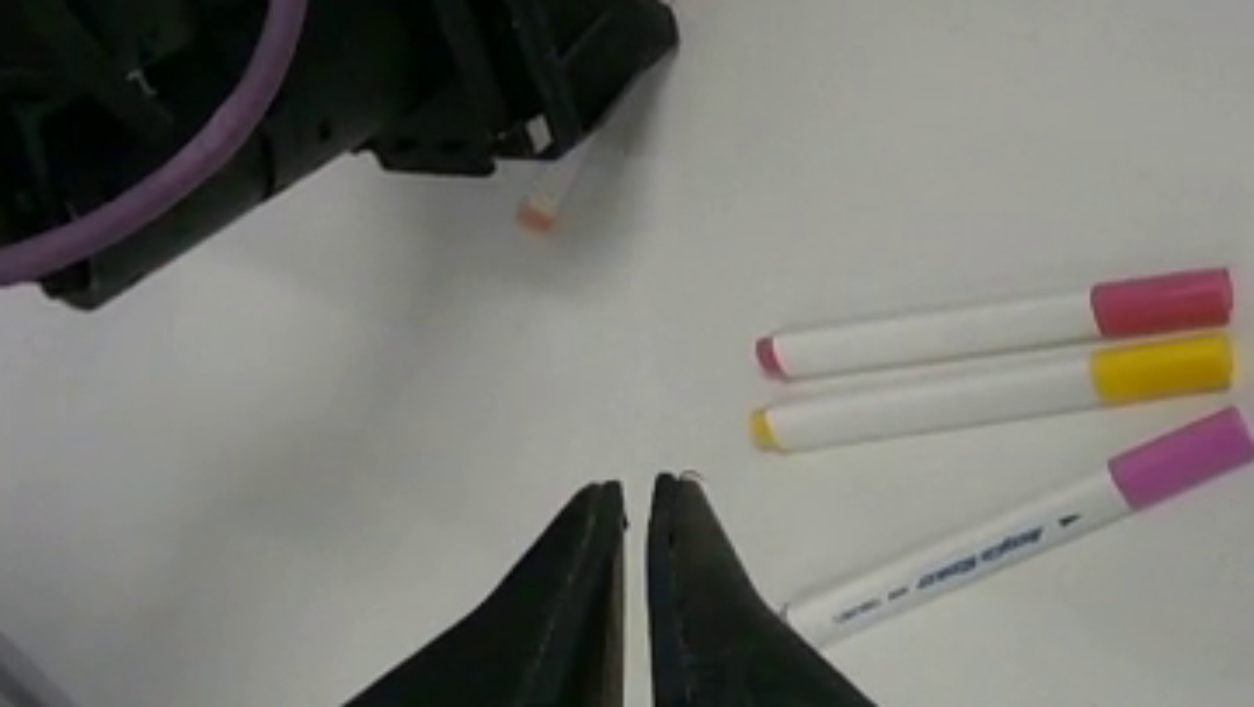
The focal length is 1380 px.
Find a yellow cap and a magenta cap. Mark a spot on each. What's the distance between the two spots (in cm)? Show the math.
Yellow cap: at (1161, 367), depth: about 30.9 cm
Magenta cap: at (1210, 447), depth: about 29.8 cm
Difference across the image: about 1.8 cm
Depth difference = 30.9 - 29.8 = 1.1 cm
Straight-line distance = sqrt(difference across the image^2 + depth difference^2) = sqrt(1.8^2 + 1.1^2) = 2.1 cm
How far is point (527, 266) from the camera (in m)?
0.443
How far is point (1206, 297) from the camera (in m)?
0.308
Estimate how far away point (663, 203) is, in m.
0.420
